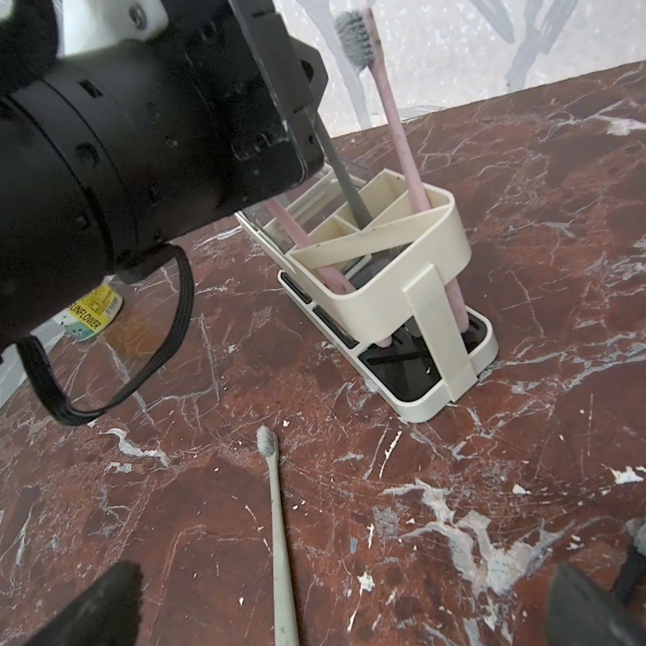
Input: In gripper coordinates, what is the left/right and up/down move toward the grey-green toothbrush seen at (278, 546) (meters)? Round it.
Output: left: 0.04 m, then down: 0.14 m
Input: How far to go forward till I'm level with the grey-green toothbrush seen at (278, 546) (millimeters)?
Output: about 118 mm
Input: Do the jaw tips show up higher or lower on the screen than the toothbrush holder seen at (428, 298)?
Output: lower
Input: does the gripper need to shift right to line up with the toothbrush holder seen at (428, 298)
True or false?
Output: true
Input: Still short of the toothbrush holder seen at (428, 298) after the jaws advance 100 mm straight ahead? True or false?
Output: true
